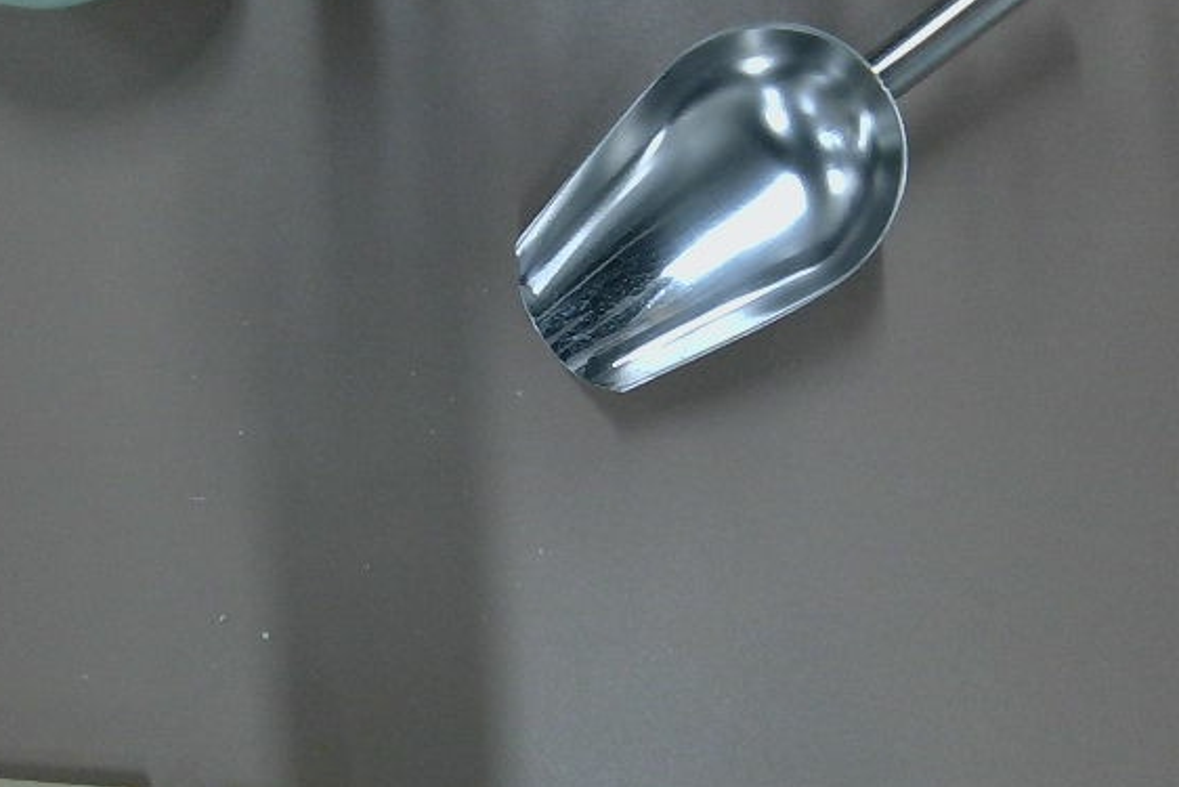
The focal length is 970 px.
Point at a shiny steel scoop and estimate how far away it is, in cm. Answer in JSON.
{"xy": [720, 200], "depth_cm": 35.0}
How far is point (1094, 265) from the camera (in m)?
0.36
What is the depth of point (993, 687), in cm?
37.1
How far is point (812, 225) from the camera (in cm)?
34.7
